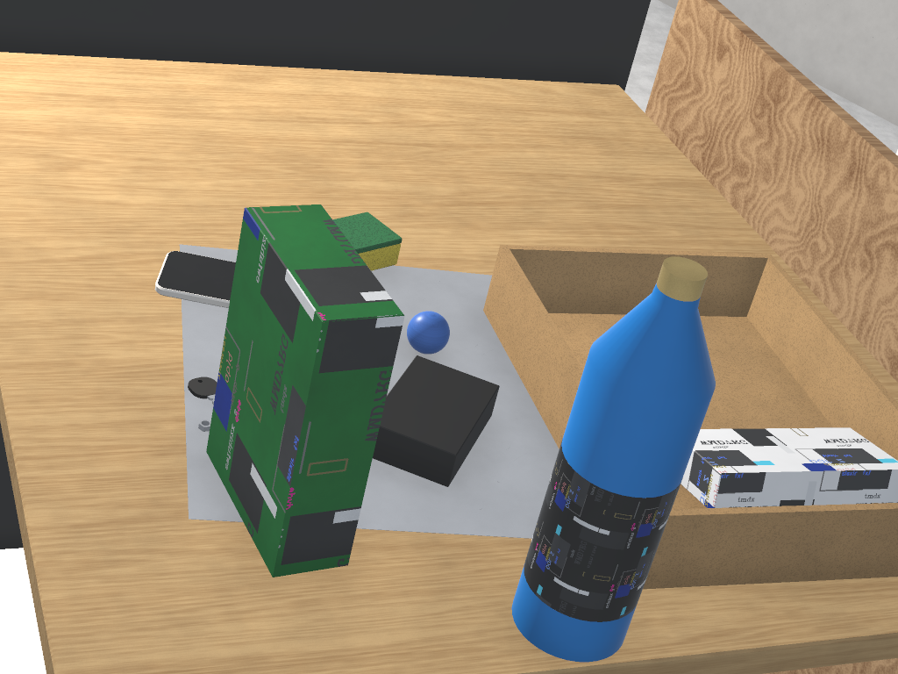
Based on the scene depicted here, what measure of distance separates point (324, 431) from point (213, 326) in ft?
1.173

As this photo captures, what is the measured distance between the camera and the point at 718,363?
1.541 meters

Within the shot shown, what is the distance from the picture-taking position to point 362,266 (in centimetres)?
110.5

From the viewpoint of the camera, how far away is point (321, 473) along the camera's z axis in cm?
111.2

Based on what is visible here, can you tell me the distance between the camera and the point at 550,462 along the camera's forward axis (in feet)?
4.417

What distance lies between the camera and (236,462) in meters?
1.199

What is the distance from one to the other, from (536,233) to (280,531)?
66.0 cm

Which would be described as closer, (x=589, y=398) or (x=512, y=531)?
(x=589, y=398)

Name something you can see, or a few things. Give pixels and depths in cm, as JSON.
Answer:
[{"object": "box", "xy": [788, 468], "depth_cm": 130.6}]

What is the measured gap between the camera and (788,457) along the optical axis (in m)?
1.329

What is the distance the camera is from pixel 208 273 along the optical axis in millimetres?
1474

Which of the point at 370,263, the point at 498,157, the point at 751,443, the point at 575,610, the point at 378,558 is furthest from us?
the point at 498,157

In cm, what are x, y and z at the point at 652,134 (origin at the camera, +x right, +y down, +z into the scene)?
(25.9, -25.8, 199.6)

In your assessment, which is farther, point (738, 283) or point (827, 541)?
point (738, 283)

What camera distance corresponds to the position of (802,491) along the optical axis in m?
1.310

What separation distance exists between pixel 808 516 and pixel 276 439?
0.429m

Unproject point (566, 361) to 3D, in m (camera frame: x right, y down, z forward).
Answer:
(0.102, 0.021, 1.353)

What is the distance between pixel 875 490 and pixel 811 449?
0.207 feet
